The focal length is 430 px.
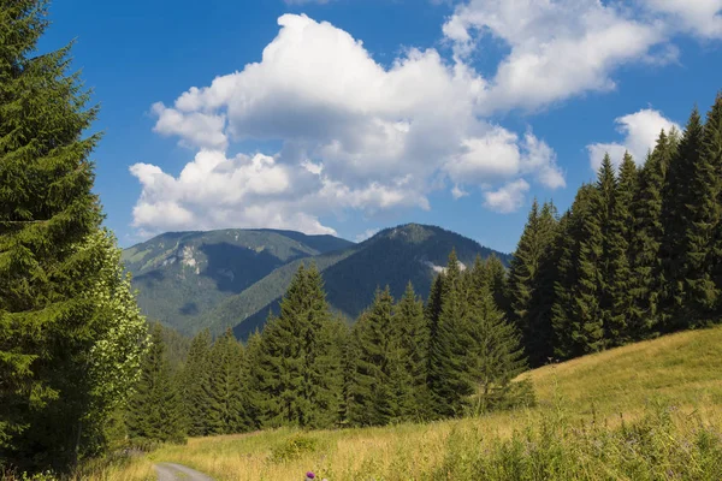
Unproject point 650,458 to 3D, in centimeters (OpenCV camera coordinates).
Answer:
(238, 180, 355)

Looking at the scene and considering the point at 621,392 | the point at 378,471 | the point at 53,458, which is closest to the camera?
the point at 378,471

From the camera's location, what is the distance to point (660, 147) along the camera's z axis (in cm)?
4562

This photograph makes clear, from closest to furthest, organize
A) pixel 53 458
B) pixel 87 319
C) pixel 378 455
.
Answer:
pixel 378 455 < pixel 87 319 < pixel 53 458

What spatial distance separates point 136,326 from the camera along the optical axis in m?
19.0

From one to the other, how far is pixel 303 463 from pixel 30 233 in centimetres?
675

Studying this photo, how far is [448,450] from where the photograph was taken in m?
4.71

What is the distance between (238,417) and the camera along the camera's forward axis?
61688 millimetres

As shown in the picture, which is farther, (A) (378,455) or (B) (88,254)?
(B) (88,254)

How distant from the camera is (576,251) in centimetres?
4841

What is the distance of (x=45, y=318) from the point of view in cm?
806

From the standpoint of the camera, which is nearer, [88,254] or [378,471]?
[378,471]

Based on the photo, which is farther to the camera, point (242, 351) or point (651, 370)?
point (242, 351)

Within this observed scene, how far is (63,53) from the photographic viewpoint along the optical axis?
9.86 m

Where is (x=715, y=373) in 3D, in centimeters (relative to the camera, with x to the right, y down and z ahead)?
(2078, 780, 2536)

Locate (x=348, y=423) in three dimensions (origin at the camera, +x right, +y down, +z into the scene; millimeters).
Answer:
(-1329, 19297, 45469)

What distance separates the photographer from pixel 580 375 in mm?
34875

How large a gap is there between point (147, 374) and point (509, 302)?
1910 inches

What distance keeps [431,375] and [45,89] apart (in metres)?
44.8

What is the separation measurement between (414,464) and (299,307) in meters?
36.3

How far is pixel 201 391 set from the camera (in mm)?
77250

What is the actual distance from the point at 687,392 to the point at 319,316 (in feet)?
93.0

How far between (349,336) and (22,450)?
59.1m
